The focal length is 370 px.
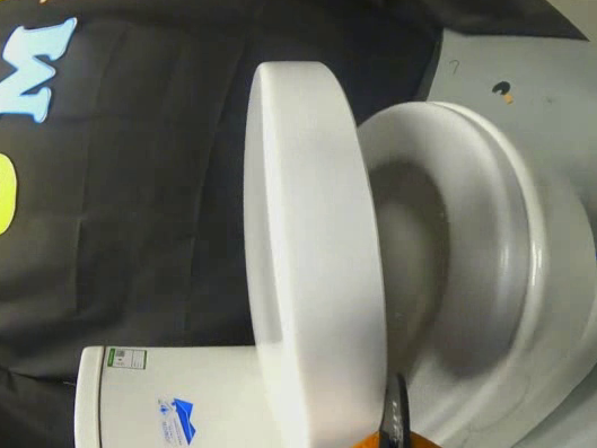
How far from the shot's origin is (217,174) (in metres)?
1.014

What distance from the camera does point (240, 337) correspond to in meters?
1.170

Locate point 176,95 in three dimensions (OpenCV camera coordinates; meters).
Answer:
(-0.351, -0.405, 0.921)

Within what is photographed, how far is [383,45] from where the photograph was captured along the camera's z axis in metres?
0.969

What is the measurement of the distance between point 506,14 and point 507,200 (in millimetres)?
788

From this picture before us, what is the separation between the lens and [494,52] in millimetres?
669

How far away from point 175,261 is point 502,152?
1008mm

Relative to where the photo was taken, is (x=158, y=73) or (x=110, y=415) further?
(x=158, y=73)

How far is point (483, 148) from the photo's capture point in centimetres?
20.2

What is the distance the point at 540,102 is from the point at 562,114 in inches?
2.46

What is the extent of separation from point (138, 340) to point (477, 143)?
3.881 ft

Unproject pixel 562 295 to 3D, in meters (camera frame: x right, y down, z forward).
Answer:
(0.155, 0.045, 0.175)

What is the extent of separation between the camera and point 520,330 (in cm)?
16.5

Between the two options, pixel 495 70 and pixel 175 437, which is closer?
pixel 175 437

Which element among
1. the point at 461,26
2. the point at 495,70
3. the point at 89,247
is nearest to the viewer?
the point at 495,70

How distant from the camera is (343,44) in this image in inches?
37.35

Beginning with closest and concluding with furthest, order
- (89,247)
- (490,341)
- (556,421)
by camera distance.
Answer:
(490,341), (556,421), (89,247)

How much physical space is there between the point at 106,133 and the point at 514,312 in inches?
41.97

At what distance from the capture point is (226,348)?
0.552 metres

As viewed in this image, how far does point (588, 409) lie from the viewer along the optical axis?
34.2cm

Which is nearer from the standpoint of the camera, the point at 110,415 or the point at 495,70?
the point at 110,415

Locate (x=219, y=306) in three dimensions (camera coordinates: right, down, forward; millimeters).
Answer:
(-258, 283, 1127)

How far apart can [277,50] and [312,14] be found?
162 mm
